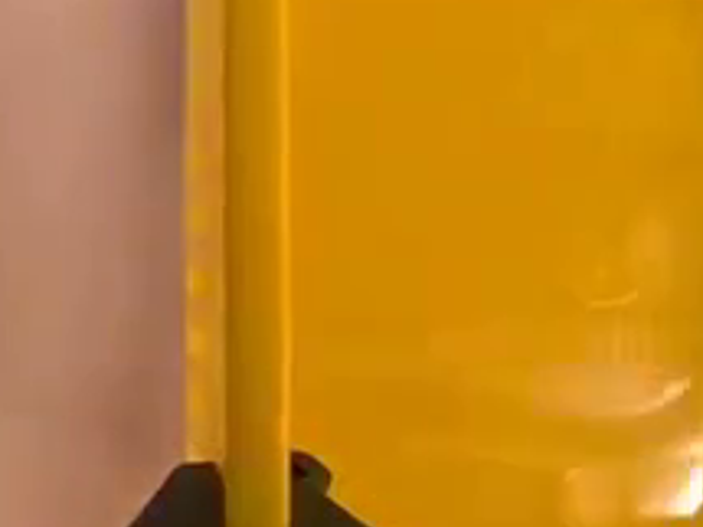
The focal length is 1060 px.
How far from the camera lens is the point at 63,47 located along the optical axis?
0.341 meters

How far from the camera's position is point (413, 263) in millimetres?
197

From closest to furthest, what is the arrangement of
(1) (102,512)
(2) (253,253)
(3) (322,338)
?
(2) (253,253) → (3) (322,338) → (1) (102,512)

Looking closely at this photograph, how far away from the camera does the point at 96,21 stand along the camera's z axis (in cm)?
34.8

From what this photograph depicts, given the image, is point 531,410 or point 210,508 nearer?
point 210,508

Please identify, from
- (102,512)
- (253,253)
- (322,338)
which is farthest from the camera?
(102,512)

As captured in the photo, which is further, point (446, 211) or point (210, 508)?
point (446, 211)

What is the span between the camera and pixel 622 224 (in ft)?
0.708

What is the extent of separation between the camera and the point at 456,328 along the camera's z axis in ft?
0.657

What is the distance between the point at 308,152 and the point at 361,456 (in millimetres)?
55

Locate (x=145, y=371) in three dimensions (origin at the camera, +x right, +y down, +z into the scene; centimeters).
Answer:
(-6.3, 3.3, 31.7)

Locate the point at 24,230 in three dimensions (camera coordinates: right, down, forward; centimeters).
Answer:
(-10.1, -1.0, 31.8)

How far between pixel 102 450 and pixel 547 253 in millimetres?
156

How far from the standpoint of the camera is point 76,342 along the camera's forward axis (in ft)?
1.025

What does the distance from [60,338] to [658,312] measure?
0.566 feet

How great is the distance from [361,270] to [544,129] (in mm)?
45

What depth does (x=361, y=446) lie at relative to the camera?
0.192m

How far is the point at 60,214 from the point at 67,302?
29mm

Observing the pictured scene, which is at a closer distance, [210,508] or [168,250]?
[210,508]

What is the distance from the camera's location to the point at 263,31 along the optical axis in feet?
0.298

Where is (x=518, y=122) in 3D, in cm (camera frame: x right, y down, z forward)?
(2.9, -2.6, 20.7)

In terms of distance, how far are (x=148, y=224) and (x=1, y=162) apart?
0.051 metres

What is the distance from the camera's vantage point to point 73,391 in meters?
0.308
